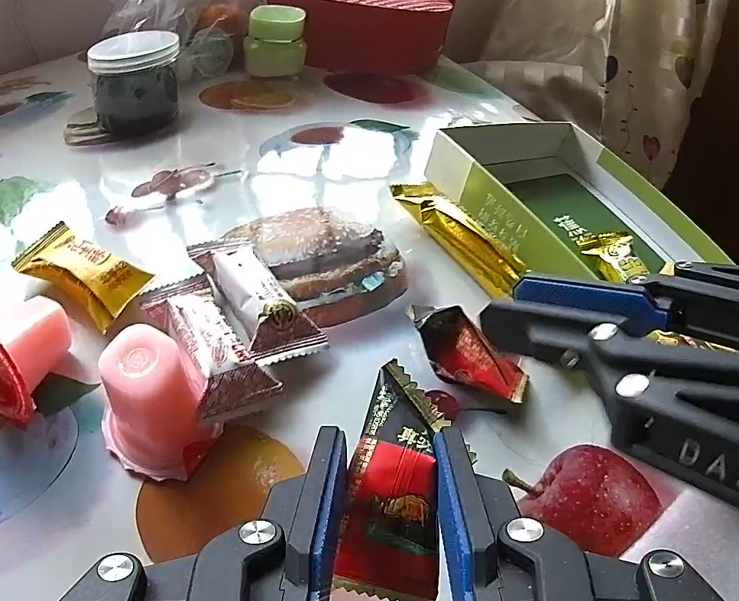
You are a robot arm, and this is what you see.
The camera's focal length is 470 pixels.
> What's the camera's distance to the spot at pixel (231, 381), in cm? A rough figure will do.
About 16 cm.
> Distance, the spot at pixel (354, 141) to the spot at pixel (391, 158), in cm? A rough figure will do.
About 3 cm.
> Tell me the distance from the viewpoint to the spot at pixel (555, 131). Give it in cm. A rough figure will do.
About 34 cm.
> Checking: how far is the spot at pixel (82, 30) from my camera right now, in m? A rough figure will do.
About 0.41 m.
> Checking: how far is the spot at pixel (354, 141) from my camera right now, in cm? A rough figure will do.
About 32 cm.
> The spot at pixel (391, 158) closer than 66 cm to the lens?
Yes.
